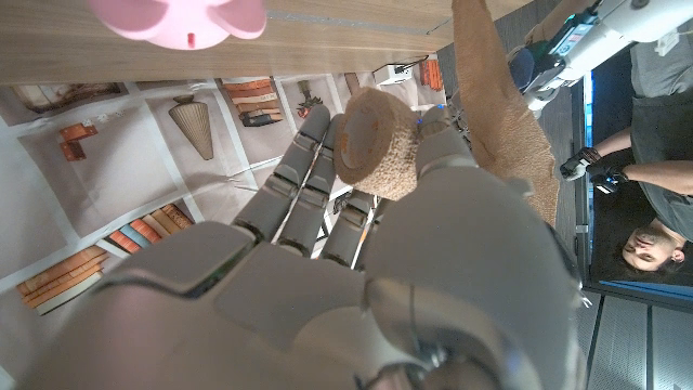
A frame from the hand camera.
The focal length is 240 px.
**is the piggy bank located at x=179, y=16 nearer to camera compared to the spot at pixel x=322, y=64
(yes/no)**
Yes.

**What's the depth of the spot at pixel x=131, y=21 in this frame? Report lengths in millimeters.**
140 mm.

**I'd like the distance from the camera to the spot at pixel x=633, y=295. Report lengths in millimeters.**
1538 mm.

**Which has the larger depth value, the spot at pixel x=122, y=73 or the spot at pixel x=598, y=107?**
The spot at pixel x=598, y=107.

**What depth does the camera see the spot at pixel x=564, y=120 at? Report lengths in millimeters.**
1537 mm.

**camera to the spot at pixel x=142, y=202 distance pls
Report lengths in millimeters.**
511 mm.

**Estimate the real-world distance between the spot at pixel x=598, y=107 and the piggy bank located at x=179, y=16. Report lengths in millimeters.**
2052 mm.

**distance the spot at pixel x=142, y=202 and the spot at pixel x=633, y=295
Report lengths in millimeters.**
2531 mm.

